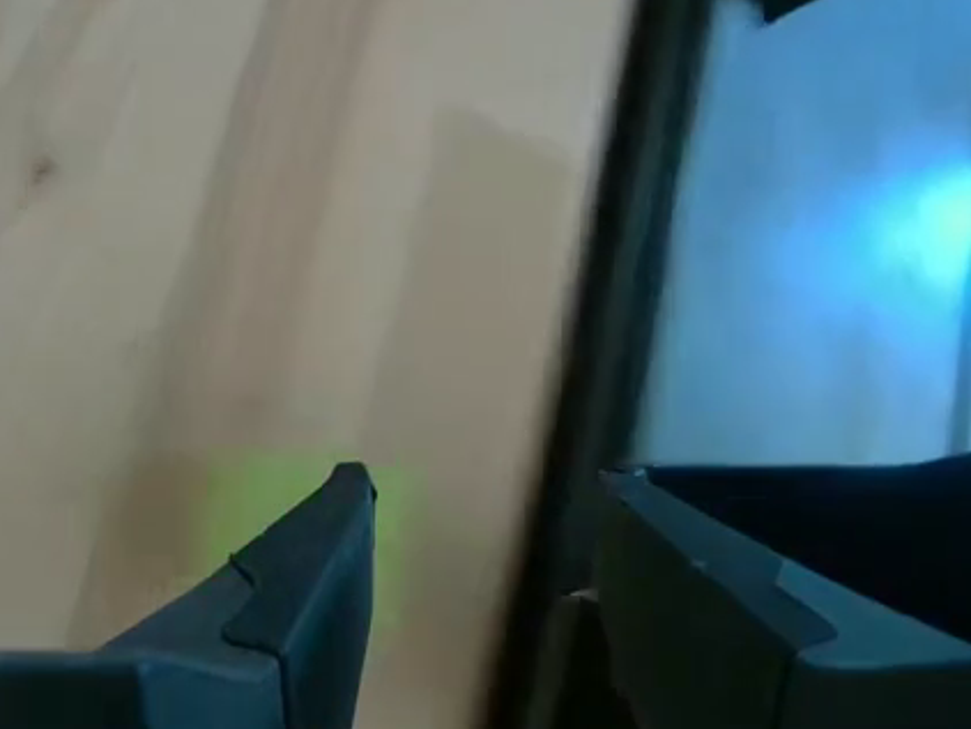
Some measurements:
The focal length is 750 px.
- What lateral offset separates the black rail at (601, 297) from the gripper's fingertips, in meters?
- Right: 0.043 m
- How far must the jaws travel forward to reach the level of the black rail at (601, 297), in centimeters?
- 10.0 cm
